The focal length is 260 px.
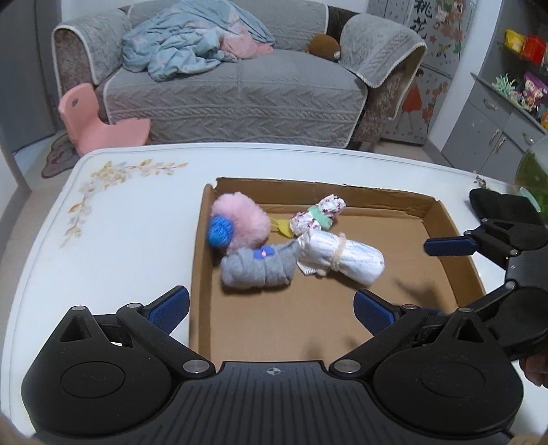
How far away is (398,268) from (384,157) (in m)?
0.268

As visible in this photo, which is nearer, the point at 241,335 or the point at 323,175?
the point at 241,335

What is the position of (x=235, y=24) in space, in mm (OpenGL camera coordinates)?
(-196, 1089, -1008)

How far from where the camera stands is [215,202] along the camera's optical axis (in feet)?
0.839

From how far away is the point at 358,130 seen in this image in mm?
1177

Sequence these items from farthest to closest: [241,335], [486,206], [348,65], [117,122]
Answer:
1. [348,65]
2. [117,122]
3. [486,206]
4. [241,335]

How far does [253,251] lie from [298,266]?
6.5 cm

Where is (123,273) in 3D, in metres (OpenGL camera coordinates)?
(-0.167, -0.047, -0.248)

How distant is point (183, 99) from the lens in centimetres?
88.3

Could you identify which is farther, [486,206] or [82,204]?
[486,206]

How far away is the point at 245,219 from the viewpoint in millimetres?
254

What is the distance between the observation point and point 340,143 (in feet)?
3.884

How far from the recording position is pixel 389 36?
773mm

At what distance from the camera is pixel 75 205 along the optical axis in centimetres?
29.4

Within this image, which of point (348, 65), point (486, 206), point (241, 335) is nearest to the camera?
point (241, 335)

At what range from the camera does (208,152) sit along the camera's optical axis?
39.5 cm

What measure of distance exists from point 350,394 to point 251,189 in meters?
0.271

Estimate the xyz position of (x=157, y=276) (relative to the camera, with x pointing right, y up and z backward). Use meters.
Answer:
(-0.124, -0.049, -0.254)

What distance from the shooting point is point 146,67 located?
847 millimetres

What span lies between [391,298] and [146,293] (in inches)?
10.60

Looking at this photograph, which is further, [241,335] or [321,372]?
[241,335]

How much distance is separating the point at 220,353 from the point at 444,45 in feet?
5.645

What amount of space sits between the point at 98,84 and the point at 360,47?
120.4 centimetres
